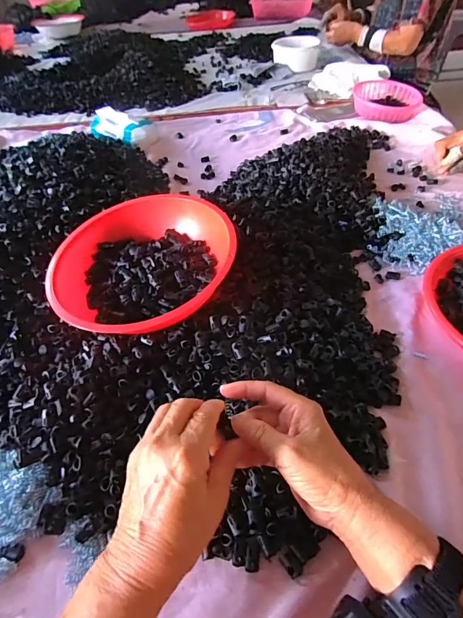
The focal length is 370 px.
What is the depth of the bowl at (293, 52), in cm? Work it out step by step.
Opposite edges: (271, 47), (320, 47)
Actual span ≈ 16.9 cm
Span in the image = 320 - 271 = 49 px
Depth = focal length · actual span / span in the image = 370 · 16.9 / 49 = 127.6 cm
